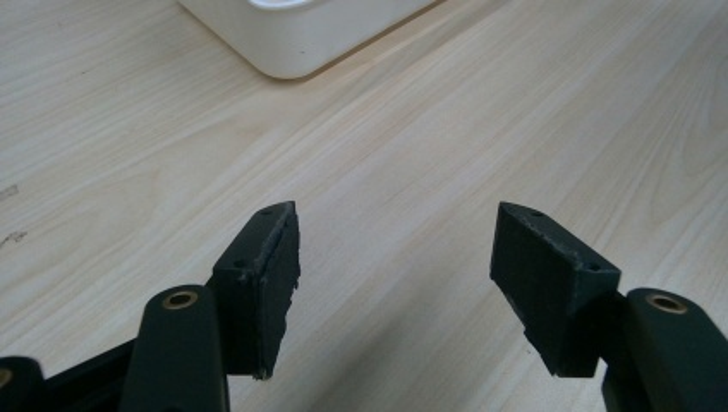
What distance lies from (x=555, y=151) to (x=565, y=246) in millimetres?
134

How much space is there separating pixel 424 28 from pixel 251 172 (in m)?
0.149

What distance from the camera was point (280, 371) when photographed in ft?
0.446

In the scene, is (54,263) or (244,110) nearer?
(54,263)

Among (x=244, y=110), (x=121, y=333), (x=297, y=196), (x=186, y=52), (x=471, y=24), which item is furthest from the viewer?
(x=471, y=24)

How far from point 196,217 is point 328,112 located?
0.282 ft

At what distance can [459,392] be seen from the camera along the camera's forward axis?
0.134 meters

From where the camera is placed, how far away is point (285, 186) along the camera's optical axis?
0.579 feet

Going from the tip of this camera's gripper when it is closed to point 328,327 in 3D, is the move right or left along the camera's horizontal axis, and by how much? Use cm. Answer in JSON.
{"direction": "left", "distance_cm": 2.3}

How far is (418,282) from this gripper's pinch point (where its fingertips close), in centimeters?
4.9

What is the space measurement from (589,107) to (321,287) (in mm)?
179

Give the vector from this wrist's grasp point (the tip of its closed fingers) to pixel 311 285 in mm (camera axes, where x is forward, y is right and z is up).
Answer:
(39, -31, -25)

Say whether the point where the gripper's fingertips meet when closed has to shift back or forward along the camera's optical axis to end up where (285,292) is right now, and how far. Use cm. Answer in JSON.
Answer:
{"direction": "back", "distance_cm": 2.7}

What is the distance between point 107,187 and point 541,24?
27.4cm

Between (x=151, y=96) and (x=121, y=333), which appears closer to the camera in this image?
(x=121, y=333)

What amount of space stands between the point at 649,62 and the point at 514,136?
117mm

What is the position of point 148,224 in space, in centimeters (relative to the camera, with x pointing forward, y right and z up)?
(16.4, -9.6, -0.8)

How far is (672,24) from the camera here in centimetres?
25.1

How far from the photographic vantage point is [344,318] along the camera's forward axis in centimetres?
14.7

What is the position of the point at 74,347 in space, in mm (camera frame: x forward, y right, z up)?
(138, -108, -53)

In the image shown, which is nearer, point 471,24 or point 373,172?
point 373,172

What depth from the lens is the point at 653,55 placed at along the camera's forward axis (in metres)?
0.234

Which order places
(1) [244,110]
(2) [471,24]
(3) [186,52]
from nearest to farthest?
(1) [244,110] → (3) [186,52] → (2) [471,24]

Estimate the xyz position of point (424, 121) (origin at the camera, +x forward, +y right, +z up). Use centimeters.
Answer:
(20.0, 3.3, 4.6)

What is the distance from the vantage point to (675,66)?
229mm

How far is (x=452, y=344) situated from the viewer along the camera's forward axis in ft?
0.469

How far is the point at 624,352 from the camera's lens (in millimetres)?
65
